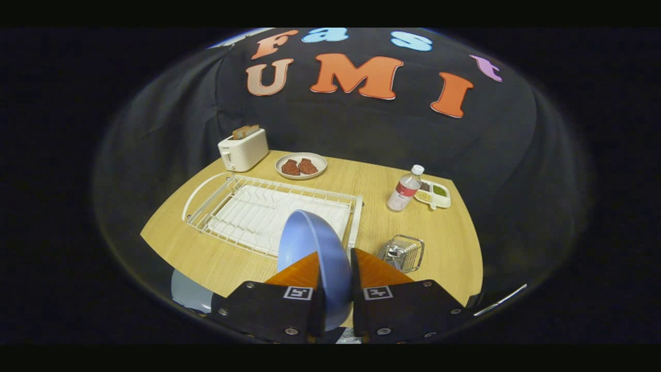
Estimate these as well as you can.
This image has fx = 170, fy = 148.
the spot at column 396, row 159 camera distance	74.0 centimetres
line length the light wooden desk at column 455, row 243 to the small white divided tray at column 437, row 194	23.4 centimetres
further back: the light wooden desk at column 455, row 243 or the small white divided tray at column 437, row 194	the small white divided tray
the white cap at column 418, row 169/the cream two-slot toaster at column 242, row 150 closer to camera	the white cap
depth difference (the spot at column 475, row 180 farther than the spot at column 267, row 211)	21.4 centimetres
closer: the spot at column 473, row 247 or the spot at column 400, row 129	the spot at column 473, row 247
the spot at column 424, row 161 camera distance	71.4 centimetres
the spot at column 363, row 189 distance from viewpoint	57.9 centimetres
